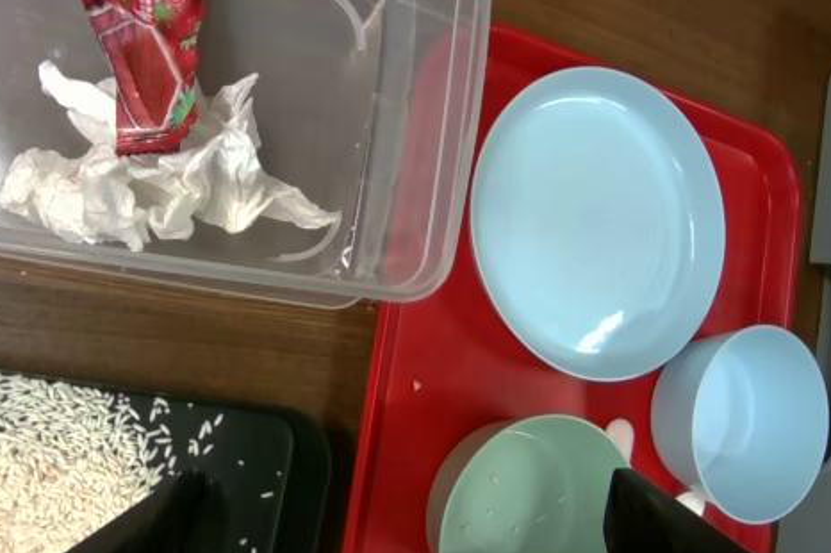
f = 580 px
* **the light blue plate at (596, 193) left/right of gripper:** right
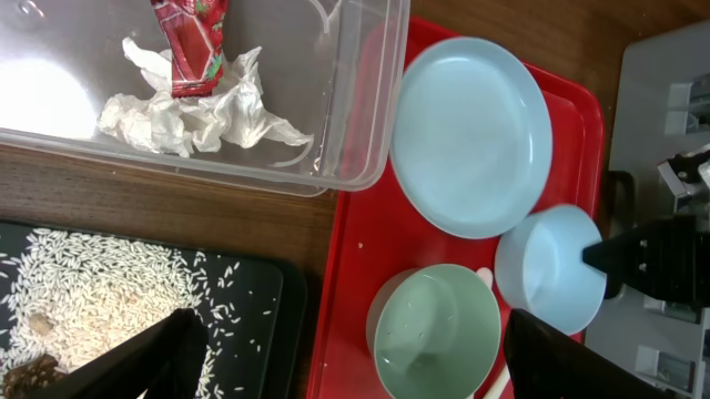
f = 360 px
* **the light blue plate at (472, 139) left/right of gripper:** right
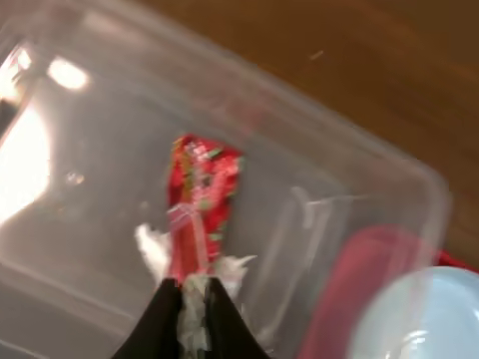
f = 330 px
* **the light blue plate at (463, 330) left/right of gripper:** right
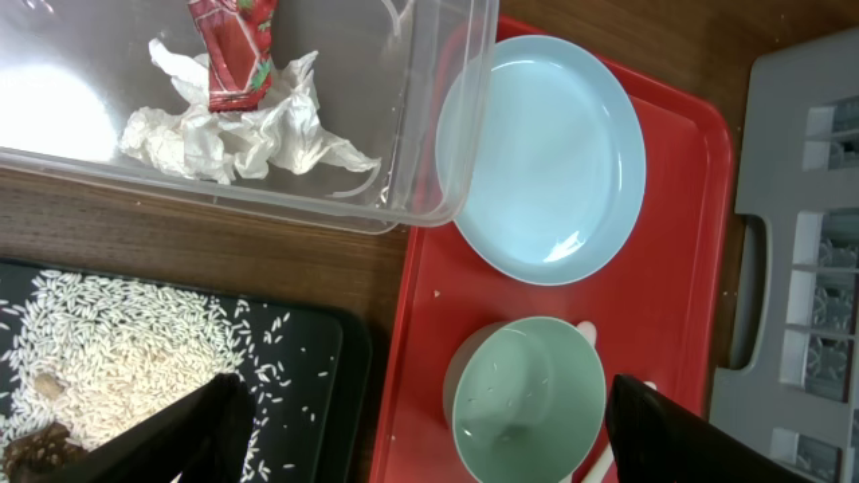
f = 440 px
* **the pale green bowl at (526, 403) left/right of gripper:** right
